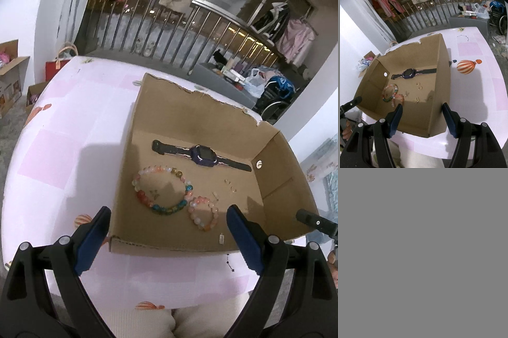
Estimate the distance that separates point (450, 97) and the watch at pixel (409, 74). (in centimetres) Round it. Just the number. 16
Estimate the distance that separates point (429, 101) and point (409, 140). (in centimetres) Round it. Just the number. 12
Estimate the distance that separates point (373, 68) and point (437, 131). (in centimetres) Round it. Just the number. 33
Estimate the distance that separates point (431, 26) and point (470, 97). (in centimetres) Round it. Just the number. 229
depth of the watch at pixel (409, 74)
(in centimetres) Round it. Just the number. 28
From this vantage point, how far off is point (437, 131)? (in centimetres) Round it. Just the number. 10
hey which is further back, point (373, 68) or point (431, 26) point (431, 26)
Tell me how far into the scene point (450, 97) sits, measured from the camera. (in centimetres) Round it. Just the number. 19
